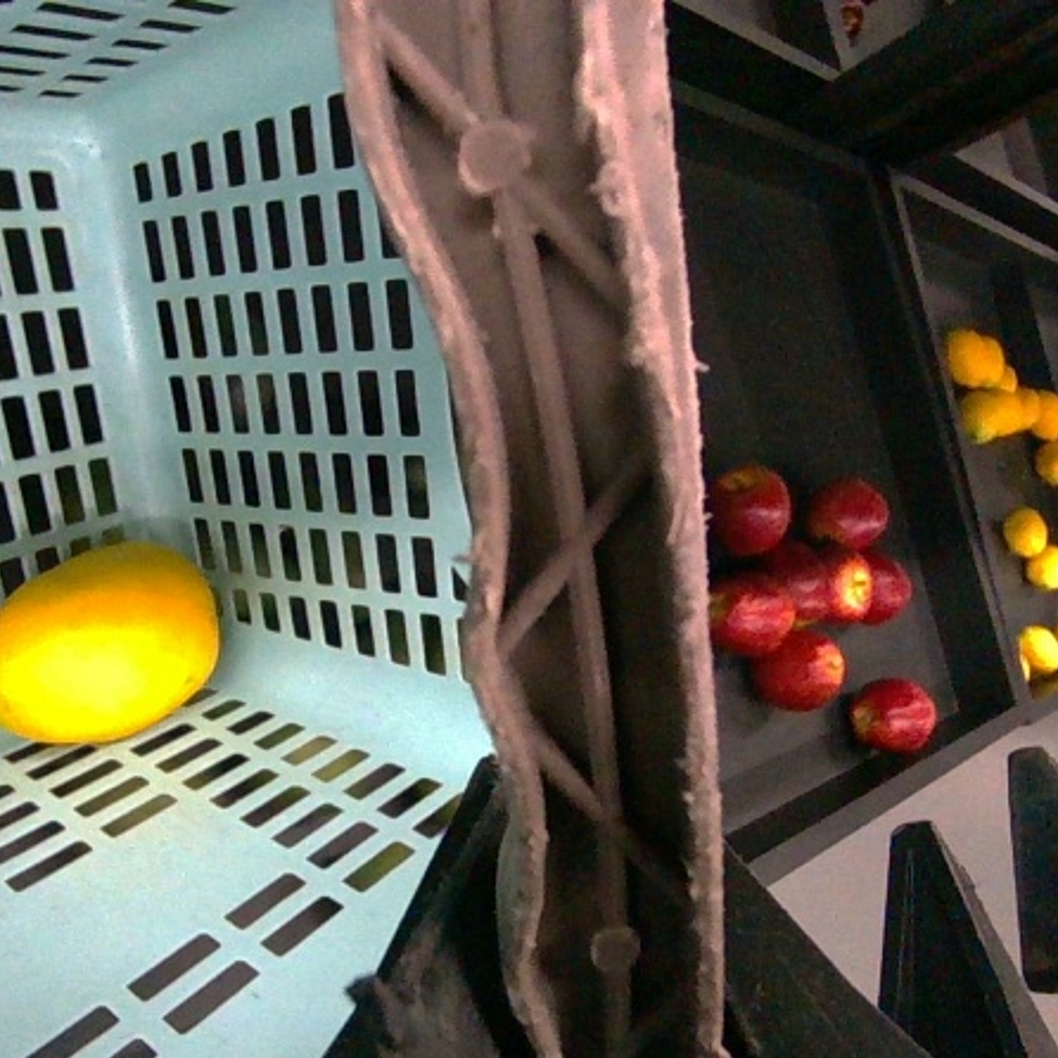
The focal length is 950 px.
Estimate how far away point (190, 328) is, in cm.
31.0
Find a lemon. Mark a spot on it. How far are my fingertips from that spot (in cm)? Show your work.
Where the fingertips would meet: at (567, 753), depth ≈ 10.2 cm
Lemon: at (100, 646), depth ≈ 28.7 cm
Forward = object depth − fingertip depth = 28.7 − 10.2 = 18.5 cm
Right of the fingertips ≈ -12.3 cm
Down from the fingertips ≈ 0.1 cm
Distance = √(forward² + right² + down²) = √(18.5² + (-12.3)² + 0.1²) = 22.2 cm
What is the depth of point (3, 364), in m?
0.300
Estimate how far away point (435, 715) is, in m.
0.303
